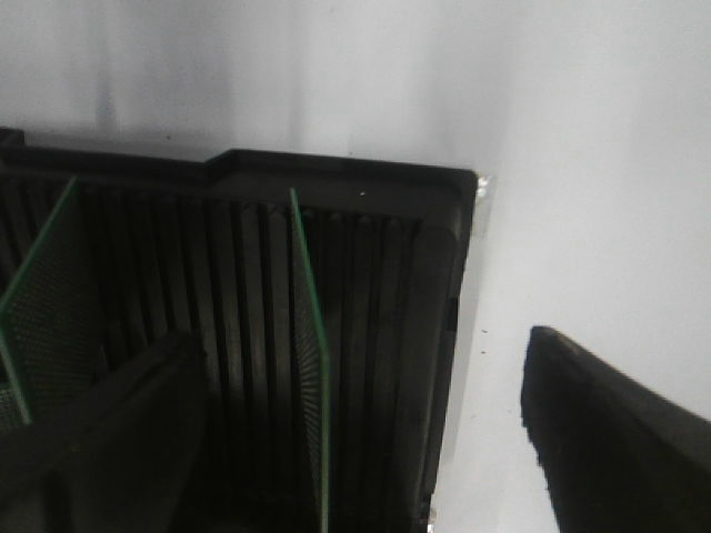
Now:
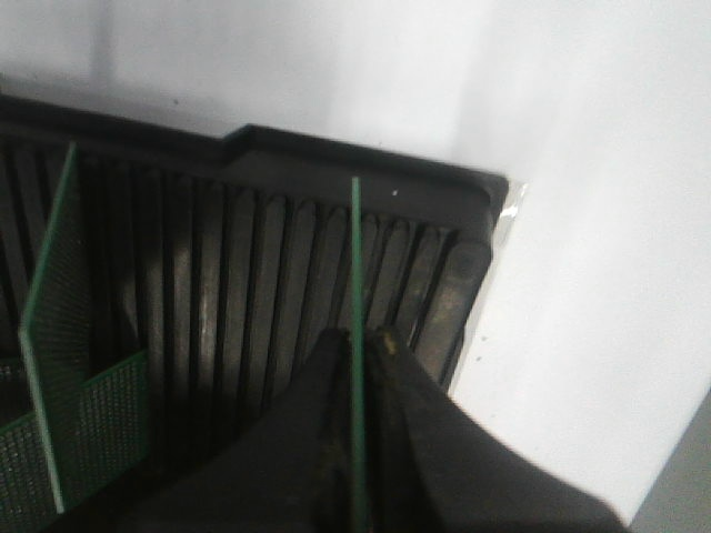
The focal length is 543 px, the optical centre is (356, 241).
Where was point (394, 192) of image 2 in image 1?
[362, 193]
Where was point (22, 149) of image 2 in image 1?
[35, 186]
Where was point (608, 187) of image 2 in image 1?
[573, 169]
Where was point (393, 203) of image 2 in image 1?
[360, 203]
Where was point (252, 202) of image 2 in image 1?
[230, 212]
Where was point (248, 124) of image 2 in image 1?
[231, 149]
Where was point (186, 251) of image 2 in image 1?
[178, 263]
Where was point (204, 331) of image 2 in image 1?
[206, 338]
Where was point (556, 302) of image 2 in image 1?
[544, 291]
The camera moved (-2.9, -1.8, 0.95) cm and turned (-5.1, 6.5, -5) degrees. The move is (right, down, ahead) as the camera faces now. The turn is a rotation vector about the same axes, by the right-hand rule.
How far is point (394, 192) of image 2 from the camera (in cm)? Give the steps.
Match in image 1: (362, 193)
Lens distortion: small
Corrected for the turn = (362, 193) rotated by (5.1, -6.5, 5) degrees = (306, 141)
Disparity in x = 306 − 394 = -88 px
Pixels from centre = 306 − 356 = -50 px
Depth = (focal length × move right − pixels from centre × move ahead) / disparity = (543 × (-2.9) − (-50) × 0.95) / (-88) = (-1574.7 − (-47.5)) / (-88) = -1527.2 / (-88) = 17.4 cm
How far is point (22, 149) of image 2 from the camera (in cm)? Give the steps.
Match in image 1: (35, 186)
Lens distortion: small
Corrected for the turn = (35, 186) rotated by (5.1, -6.5, 5) degrees = (-52, 97)
Disparity in x = -52 − 22 = -74 px
Pixels from centre = -52 − 356 = -408 px
Depth = (focal length × move right − pixels from centre × move ahead) / disparity = (543 × (-2.9) − (-408) × 0.95) / (-74) = (-1574.7 − (-387.6)) / (-74) = -1187.1 / (-74) = 16.0 cm
